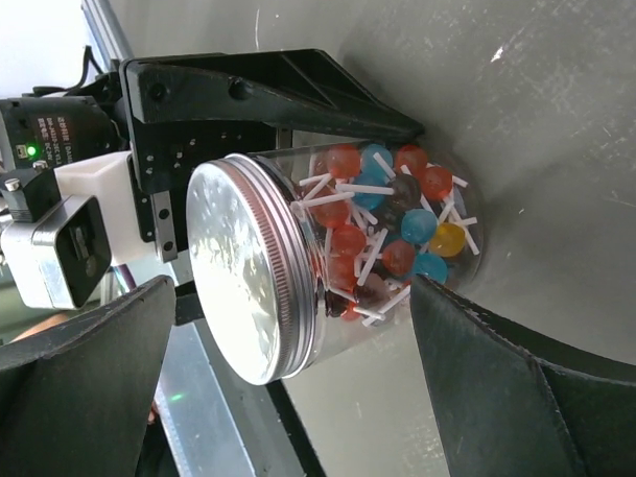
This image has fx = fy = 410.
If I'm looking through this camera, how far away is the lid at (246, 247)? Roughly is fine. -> 0.13 meters
